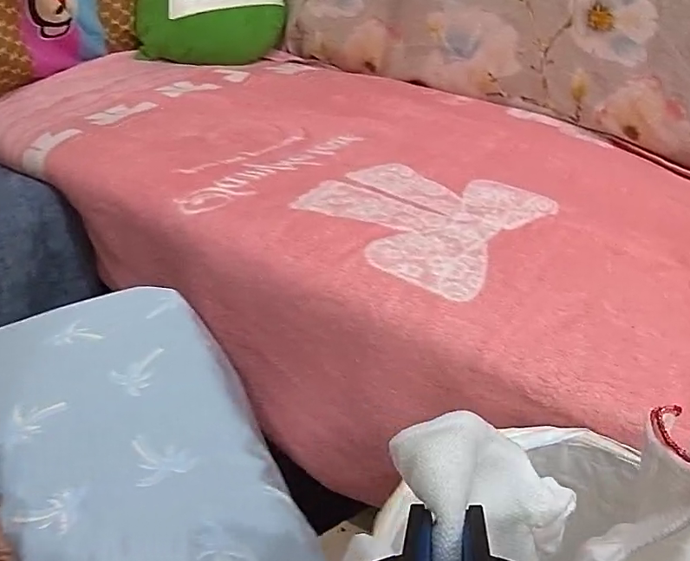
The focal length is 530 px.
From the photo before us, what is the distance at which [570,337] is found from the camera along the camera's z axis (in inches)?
15.67

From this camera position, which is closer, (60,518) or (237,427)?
(60,518)

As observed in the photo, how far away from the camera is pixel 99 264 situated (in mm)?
748

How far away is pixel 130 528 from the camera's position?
280 mm

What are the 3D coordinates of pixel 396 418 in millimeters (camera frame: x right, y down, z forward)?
(42, 115, 435)

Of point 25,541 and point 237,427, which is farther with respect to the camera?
point 237,427

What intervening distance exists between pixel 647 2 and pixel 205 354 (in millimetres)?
838

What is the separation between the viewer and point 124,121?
29.55 inches

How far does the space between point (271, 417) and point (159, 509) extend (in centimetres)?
24.6

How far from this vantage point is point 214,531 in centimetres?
28.4

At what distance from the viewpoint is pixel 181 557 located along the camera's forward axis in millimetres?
267

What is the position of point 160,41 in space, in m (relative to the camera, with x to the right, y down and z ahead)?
(-0.435, -0.554, 1.082)

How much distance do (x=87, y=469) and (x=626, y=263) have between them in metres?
0.526

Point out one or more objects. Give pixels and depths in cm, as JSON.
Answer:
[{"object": "blue cushion", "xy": [135, 426], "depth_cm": 34.7}]

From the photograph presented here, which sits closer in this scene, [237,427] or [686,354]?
[237,427]

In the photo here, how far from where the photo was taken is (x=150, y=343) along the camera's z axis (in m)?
0.422

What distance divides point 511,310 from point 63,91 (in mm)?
932

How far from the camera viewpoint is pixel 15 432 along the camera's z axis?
1.089 feet
